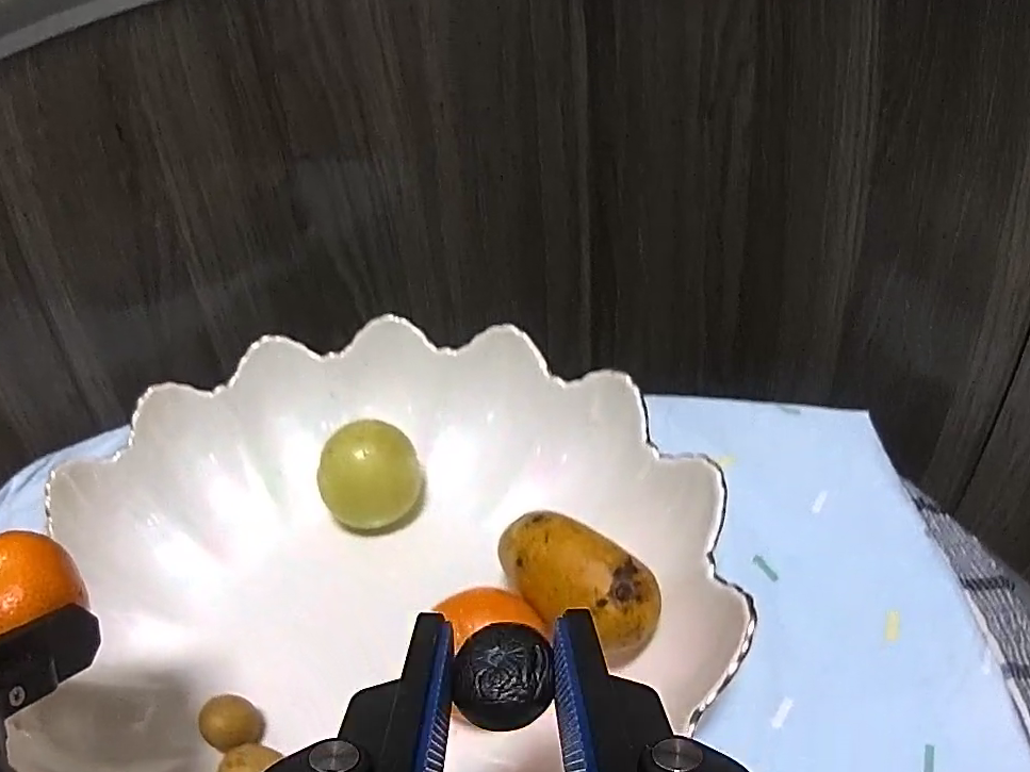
Suppose a sound pulse were emitted from the camera. Which would it hit later, the spotted mango or the dark wrinkled fruit at x=505, y=676? the spotted mango
Under the convention that brightness falls off with distance from the lens in a depth image, which object shows up more brightly, the spotted mango or the dark wrinkled fruit at x=505, y=676? the dark wrinkled fruit
After a horizontal flip of the picture, would the spotted mango sit further to the left or right than the green fruit at x=370, y=474? left
If the spotted mango and the green fruit at x=370, y=474 swapped places, on which side of the spotted mango would the green fruit at x=370, y=474 then be in the image, left or right? right
